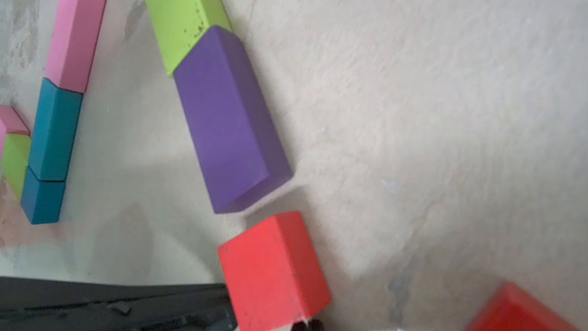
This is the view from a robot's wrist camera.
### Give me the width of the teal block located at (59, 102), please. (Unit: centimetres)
roughly 2.8 cm

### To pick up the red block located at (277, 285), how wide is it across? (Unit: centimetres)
Something like 3.4 cm.

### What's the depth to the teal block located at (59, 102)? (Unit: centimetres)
Estimated at 18.9 cm.

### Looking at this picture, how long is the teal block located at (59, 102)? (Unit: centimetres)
I'd guess 6.0 cm.

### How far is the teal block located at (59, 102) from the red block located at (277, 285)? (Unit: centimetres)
roughly 19.7 cm

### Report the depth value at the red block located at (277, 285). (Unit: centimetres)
It's roughly 9.1 cm from the lens.

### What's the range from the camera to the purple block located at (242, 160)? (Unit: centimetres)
Looks like 9.9 cm.

